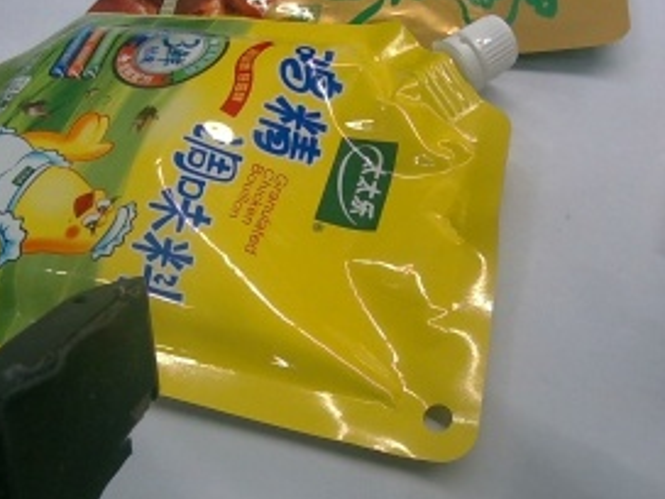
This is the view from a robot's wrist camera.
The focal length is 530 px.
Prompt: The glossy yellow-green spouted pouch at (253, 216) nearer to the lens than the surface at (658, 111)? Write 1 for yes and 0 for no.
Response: 1

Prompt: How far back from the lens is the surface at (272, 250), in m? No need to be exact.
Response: approximately 0.15 m

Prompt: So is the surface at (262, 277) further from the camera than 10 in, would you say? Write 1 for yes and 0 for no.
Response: 0

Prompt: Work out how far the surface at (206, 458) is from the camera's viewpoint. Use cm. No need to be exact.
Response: approximately 13 cm

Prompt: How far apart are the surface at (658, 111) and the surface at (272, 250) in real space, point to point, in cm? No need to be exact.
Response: approximately 14 cm

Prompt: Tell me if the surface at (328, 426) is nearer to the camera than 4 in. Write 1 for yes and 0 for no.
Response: 0

